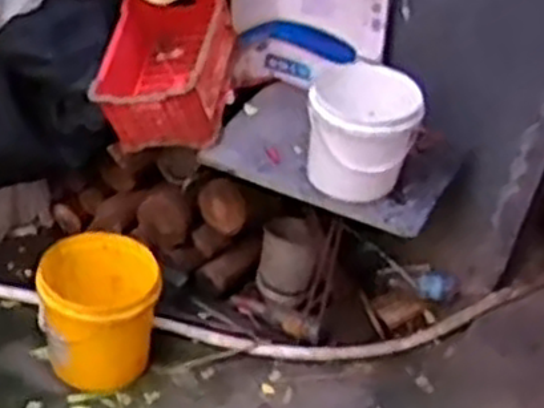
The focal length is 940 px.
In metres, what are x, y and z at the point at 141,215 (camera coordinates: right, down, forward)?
(-0.302, 0.028, 2.148)

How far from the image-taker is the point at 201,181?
202.3 cm

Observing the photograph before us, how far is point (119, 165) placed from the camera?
80.69 inches

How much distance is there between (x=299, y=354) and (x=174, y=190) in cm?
45.3

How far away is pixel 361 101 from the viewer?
1.834 m

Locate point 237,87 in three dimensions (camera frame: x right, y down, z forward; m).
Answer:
(-0.078, -0.251, 2.050)

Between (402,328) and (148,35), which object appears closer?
(148,35)

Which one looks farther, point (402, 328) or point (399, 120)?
point (402, 328)

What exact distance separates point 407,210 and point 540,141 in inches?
12.72

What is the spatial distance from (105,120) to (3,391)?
60.0 centimetres

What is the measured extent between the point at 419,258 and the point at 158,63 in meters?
0.731

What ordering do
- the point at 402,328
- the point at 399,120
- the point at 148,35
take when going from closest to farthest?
1. the point at 399,120
2. the point at 148,35
3. the point at 402,328

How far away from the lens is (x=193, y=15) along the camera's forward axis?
1906 mm

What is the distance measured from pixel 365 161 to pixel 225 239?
0.466 m

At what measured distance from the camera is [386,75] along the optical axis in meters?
1.813

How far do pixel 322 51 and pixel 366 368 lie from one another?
69.0 centimetres

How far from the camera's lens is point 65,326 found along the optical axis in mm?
1834

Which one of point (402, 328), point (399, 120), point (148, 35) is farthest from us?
point (402, 328)

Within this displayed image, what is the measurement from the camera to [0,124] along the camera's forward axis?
1926 millimetres

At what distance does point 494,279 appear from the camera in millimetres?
2159

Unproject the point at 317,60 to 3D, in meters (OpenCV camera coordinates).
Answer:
(0.092, -0.302, 2.035)

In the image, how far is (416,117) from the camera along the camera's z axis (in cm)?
173.1

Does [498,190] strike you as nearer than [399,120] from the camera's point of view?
No
